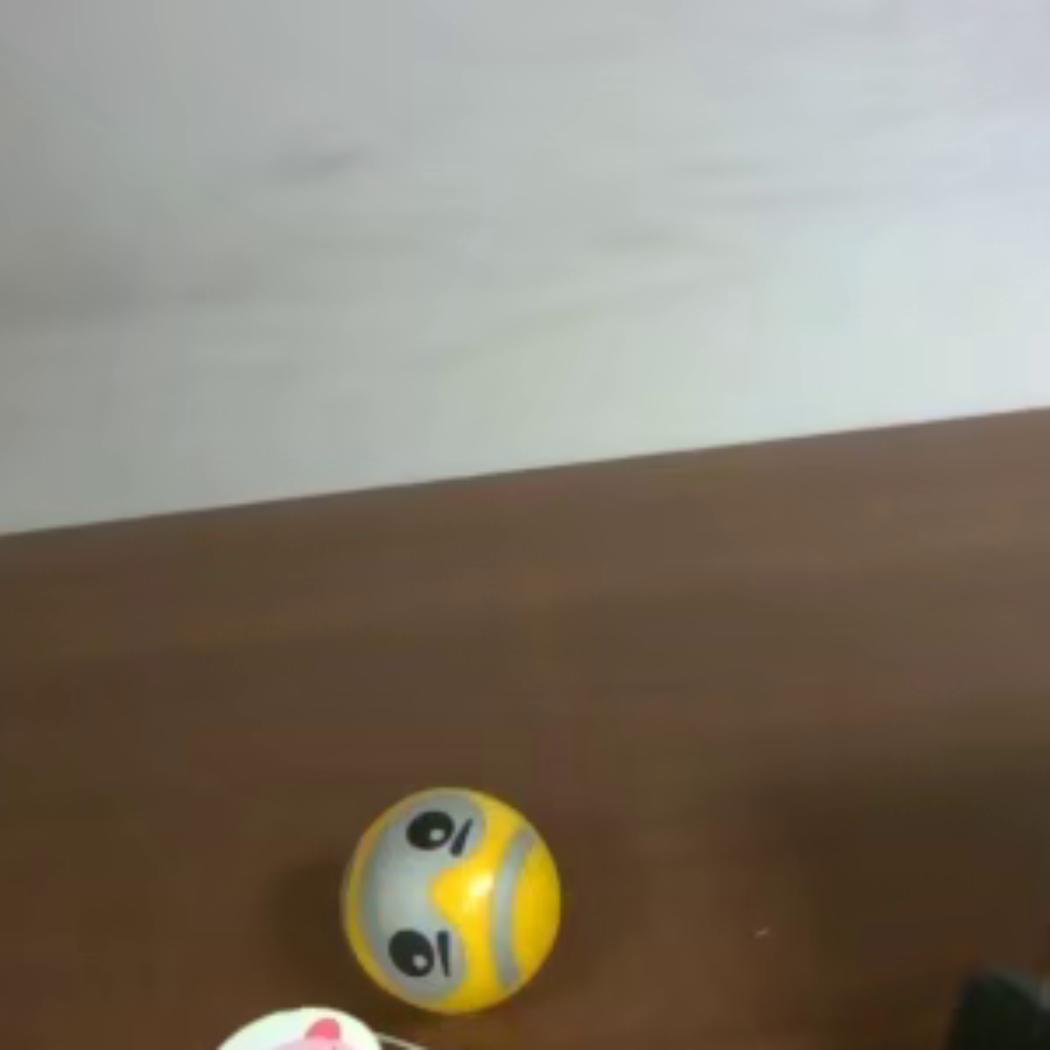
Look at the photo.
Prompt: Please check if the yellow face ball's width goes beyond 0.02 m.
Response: Yes.

